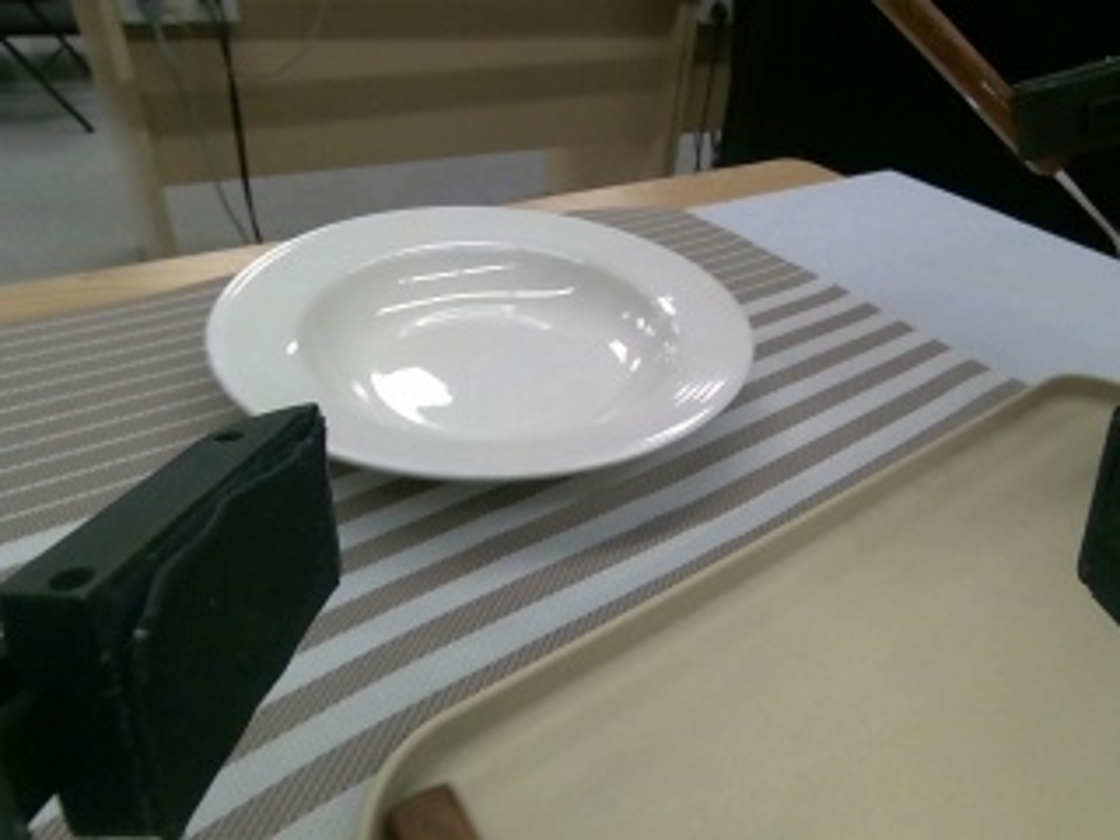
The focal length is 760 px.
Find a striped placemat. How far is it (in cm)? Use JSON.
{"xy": [40, 411], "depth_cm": 28.0}
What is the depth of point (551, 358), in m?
0.34
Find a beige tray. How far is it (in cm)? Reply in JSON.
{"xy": [887, 684], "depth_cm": 21.9}
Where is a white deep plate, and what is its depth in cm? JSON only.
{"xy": [505, 341], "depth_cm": 34.1}
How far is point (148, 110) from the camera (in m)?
1.28
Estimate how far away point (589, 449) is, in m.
0.24
